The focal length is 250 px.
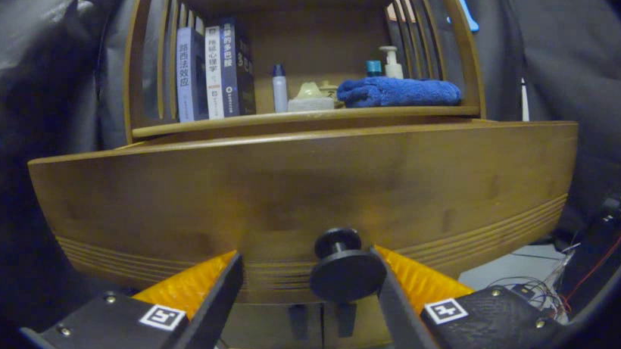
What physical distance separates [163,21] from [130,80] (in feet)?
0.649

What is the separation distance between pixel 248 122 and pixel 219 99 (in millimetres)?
221

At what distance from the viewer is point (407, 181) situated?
0.133 meters

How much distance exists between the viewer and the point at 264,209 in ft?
0.433

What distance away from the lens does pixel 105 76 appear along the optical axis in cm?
47.6

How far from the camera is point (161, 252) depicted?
0.139 metres

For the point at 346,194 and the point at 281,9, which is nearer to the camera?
the point at 346,194

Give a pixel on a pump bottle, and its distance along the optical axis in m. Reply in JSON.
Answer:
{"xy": [392, 62], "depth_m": 0.526}

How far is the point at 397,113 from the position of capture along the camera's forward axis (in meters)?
0.304

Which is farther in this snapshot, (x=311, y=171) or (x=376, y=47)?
(x=376, y=47)

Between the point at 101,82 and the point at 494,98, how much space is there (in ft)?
4.344

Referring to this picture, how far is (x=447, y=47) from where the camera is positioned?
634 millimetres

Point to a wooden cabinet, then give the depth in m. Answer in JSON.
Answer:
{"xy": [298, 195], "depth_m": 0.131}

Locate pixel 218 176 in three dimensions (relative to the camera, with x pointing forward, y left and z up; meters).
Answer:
(0.124, 0.048, -0.002)

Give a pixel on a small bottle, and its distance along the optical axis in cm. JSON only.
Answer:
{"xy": [281, 88], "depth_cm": 51.8}

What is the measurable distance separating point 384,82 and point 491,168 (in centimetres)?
24.1

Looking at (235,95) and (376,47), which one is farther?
(376,47)

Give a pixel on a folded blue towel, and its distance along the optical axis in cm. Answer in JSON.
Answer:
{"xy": [400, 91], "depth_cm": 32.4}

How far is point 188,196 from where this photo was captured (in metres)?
0.127

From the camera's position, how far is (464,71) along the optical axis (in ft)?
1.037

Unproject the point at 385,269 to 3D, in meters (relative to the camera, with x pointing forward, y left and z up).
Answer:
(0.116, -0.039, -0.057)
